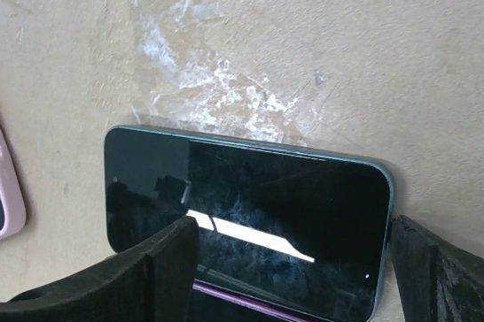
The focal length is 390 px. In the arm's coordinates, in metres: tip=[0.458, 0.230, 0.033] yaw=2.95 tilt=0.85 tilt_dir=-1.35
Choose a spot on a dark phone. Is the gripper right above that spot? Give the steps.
Dark phone: at (287, 204)
Where the gripper would land: (305, 218)
Error right in the image ~ -0.008 m
Error up in the image ~ 0.006 m
Image right, in the arm's axes = (cos(yaw), sin(yaw)) = (cos(2.95), sin(2.95)) = (-0.982, 0.190)
Image up, in the arm's axes = (-sin(yaw), cos(yaw)) = (-0.190, -0.982)
Move = error right * image right + error up * image up = -0.008 * (-0.982, 0.190) + 0.006 * (-0.190, -0.982) = (0.007, -0.007) m
Target = tip + move = (0.458, 0.230) + (0.007, -0.007) = (0.465, 0.223) m
Length of the move = sqrt(0.007**2 + (-0.007)**2) = 0.010 m
Lined up (within 0.02 m)? 0.010 < 0.02, so yes
